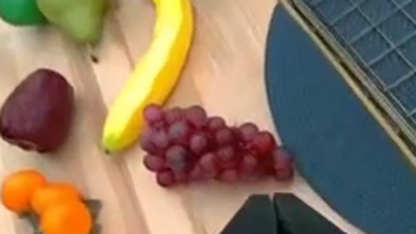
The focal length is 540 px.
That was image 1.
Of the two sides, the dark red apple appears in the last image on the left.
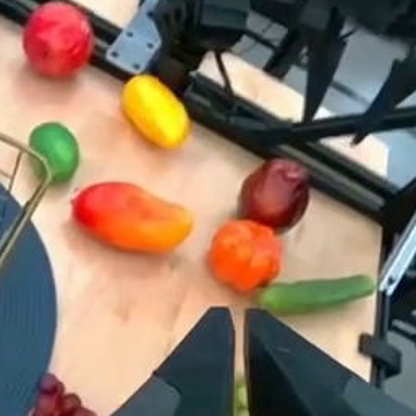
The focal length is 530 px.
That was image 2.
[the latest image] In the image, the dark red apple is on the right.
